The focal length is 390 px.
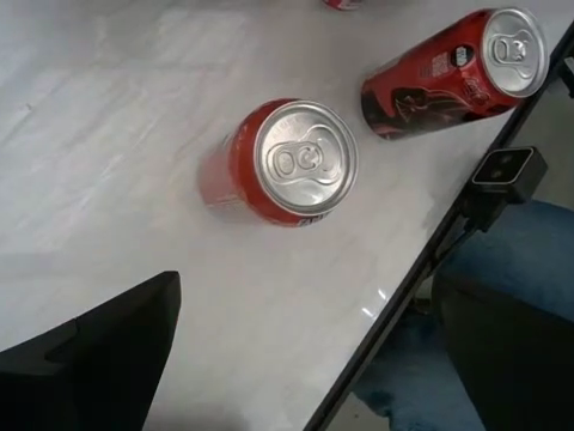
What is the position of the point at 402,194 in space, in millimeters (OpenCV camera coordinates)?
(103, -19, 354)

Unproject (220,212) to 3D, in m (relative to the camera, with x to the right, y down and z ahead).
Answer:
(-0.050, -0.002, 0.290)

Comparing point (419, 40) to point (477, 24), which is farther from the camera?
point (419, 40)

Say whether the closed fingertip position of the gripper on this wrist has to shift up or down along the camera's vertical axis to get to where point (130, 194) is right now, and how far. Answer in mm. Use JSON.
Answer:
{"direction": "up", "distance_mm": 35}

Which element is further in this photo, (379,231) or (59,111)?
(379,231)

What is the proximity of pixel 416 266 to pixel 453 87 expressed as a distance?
0.17 m

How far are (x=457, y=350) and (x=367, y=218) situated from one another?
249mm

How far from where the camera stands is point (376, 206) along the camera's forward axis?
344mm

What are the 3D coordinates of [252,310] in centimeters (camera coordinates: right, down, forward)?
(-2.7, 7.4, 30.1)

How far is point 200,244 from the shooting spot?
0.28 meters

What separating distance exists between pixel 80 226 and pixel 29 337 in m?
0.08

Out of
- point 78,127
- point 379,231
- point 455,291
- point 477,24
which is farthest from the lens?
point 379,231

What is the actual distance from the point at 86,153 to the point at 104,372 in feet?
0.74

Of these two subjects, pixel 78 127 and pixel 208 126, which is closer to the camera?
pixel 78 127

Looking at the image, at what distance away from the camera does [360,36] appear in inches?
13.19

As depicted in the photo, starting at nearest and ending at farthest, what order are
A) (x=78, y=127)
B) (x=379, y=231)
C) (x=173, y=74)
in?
(x=78, y=127)
(x=173, y=74)
(x=379, y=231)

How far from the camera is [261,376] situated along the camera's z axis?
30.4 centimetres

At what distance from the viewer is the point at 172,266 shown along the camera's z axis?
0.28m

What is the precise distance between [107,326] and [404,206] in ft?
1.05

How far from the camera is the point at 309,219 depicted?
189 mm

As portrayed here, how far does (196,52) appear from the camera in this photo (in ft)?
0.92

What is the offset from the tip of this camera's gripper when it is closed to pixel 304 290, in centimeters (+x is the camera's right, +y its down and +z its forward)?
(0.9, 4.1, 20.8)

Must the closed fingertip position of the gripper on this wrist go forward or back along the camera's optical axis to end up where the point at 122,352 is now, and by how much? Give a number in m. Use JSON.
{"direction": "back", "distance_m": 0.038}

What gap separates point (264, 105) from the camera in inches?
7.21

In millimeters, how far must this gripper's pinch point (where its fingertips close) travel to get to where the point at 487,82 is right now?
189

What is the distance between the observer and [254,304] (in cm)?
30.1

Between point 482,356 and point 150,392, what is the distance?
0.07 meters
